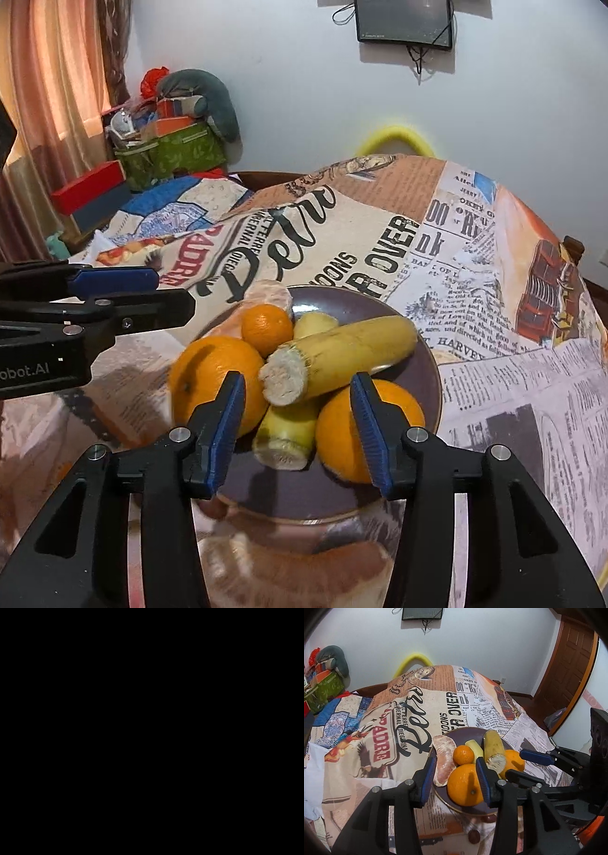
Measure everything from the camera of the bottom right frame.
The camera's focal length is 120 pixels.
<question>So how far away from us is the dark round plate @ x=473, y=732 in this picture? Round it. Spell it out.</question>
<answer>Twenty-seven centimetres.</answer>
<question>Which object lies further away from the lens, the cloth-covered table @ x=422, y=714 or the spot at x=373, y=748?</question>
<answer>The cloth-covered table @ x=422, y=714.</answer>
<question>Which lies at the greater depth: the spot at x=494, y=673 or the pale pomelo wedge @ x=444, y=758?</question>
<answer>The spot at x=494, y=673.</answer>
